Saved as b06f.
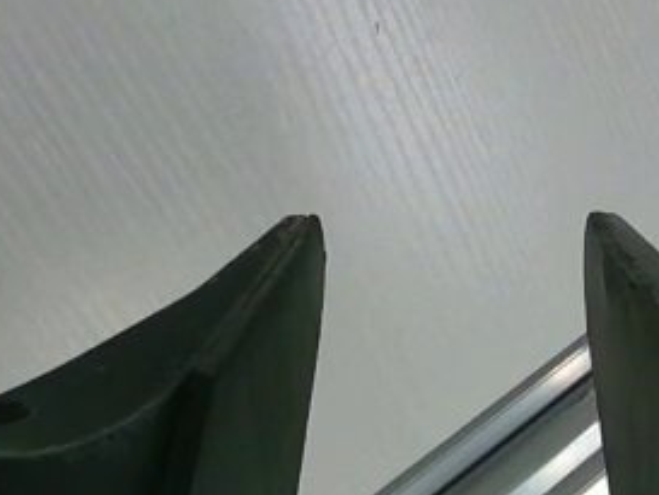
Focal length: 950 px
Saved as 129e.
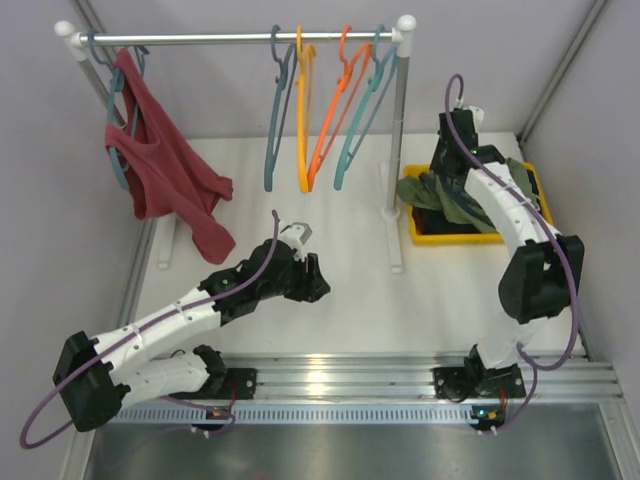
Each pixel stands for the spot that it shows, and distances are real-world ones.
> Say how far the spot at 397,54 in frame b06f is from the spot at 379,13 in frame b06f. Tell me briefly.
approx 0.013 m
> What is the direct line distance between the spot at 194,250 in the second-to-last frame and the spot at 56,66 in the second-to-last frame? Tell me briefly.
I get 0.061 m.
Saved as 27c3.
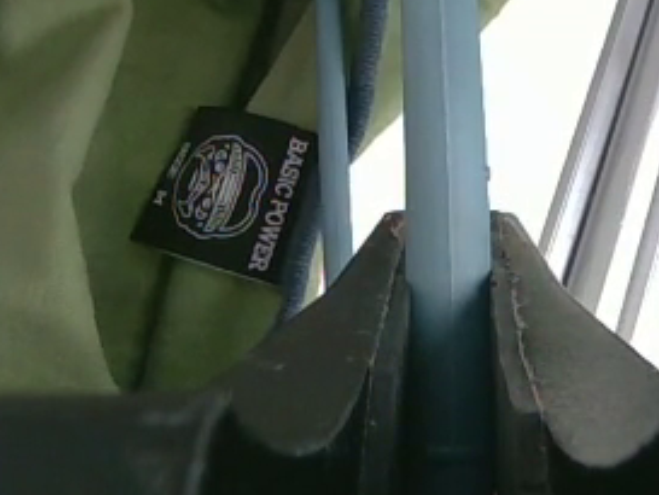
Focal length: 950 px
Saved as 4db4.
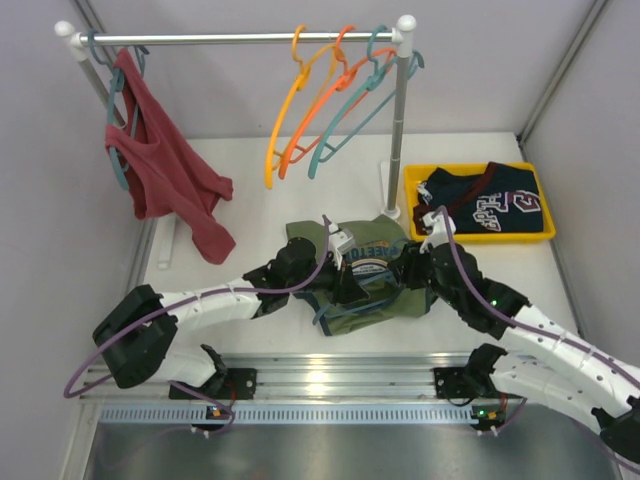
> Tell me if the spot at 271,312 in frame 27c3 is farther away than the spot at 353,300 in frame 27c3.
Yes
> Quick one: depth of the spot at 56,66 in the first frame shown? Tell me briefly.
Estimated at 0.247 m.
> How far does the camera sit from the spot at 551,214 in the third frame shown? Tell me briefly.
I'd estimate 0.320 m.
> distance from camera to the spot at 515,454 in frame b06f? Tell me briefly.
The depth is 0.321 m.
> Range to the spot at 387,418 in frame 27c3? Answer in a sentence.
The camera is 0.084 m from the spot at 387,418 in frame 27c3.
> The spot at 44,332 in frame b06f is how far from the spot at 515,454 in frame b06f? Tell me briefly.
Straight line: 0.156 m.
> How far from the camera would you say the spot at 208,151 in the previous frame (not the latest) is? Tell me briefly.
Roughly 0.244 m from the viewpoint.
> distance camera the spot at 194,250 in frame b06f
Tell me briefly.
Close to 0.268 m.
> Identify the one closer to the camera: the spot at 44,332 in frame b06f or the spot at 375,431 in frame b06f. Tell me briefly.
That's the spot at 44,332 in frame b06f.
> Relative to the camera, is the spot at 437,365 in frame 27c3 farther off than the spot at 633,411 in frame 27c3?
Yes
